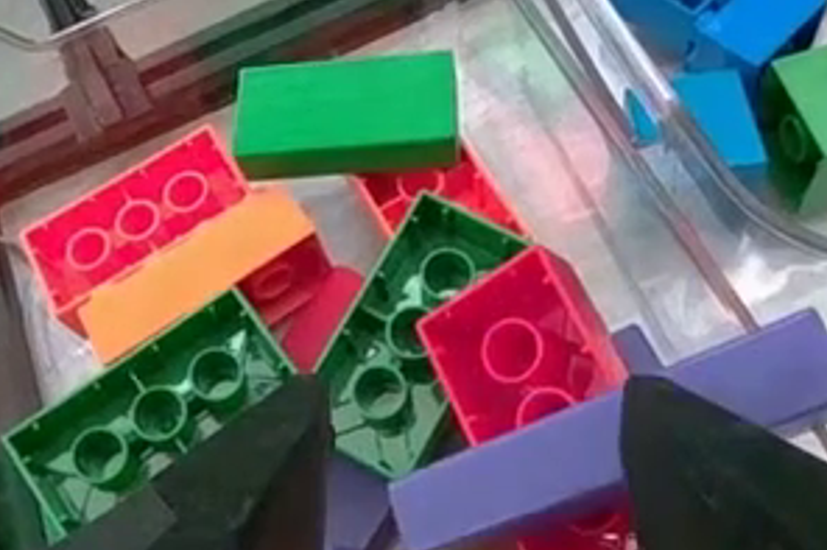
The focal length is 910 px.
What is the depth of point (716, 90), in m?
0.237
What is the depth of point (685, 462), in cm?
8.6
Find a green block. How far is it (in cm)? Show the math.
Pixel: (356, 115)
Edge pixels: (237, 122), (457, 109)
Size in the image = √((457 - 237)² + (122 - 109)²) = 220 px
True size ≈ 6.0 cm
Depth = focal length × true size / size in the image = 910 × 6.0 / 220 = 24.8 cm
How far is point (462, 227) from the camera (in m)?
0.223
